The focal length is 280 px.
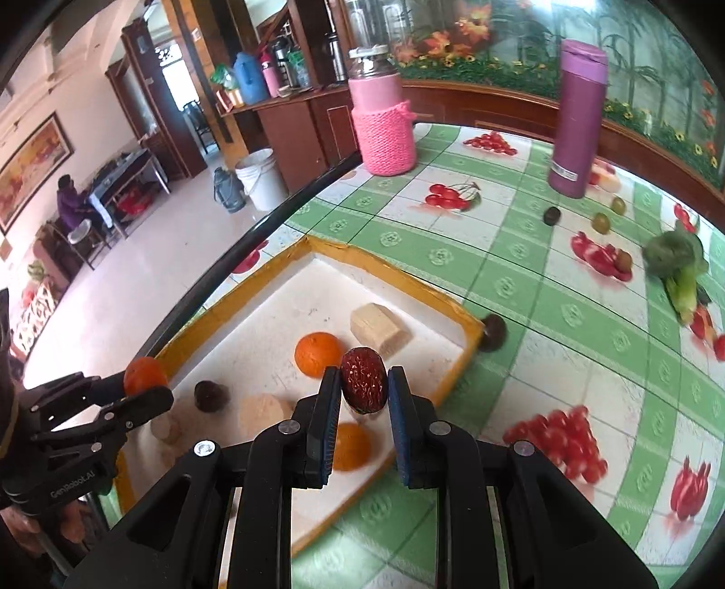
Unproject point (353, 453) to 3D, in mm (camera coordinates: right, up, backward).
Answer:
(-4, -87, -144)

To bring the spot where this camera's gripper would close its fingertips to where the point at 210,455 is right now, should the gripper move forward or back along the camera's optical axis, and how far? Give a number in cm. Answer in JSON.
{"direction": "back", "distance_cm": 6.8}

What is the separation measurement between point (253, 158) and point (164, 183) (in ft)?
7.072

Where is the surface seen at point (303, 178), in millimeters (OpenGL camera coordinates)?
(-339, 741, -1523)

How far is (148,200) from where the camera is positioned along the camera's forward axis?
2804 millimetres

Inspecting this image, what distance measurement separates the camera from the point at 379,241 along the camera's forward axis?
0.282 metres

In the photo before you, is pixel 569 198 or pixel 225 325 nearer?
pixel 225 325

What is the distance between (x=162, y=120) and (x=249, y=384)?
373.8 cm

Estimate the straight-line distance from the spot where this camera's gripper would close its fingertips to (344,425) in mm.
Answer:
48

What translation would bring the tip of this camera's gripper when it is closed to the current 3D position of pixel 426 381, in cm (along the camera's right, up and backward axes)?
(4.5, -1.9, -5.7)

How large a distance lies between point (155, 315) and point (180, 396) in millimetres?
1679

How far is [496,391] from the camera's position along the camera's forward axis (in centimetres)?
17.2

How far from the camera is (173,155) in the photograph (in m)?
2.606

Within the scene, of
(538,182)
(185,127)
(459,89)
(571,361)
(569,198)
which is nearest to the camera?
(571,361)

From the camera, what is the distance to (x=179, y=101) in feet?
8.770

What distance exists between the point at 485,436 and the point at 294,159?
5.362ft

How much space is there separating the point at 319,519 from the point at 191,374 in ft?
0.573

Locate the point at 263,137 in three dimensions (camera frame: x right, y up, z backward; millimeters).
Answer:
(-715, 1217, -1700)

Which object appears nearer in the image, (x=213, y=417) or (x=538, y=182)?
(x=213, y=417)

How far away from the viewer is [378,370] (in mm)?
118

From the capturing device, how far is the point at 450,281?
0.235 m

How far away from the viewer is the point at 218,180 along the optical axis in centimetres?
169.2

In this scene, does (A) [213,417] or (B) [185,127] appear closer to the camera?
(A) [213,417]

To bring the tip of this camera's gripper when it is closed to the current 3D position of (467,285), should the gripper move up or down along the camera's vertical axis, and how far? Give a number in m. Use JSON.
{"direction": "up", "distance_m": 0.051}

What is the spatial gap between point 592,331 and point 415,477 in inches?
8.46

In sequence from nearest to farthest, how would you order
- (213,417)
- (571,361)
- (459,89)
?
1. (571,361)
2. (213,417)
3. (459,89)

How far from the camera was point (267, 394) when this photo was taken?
0.566ft
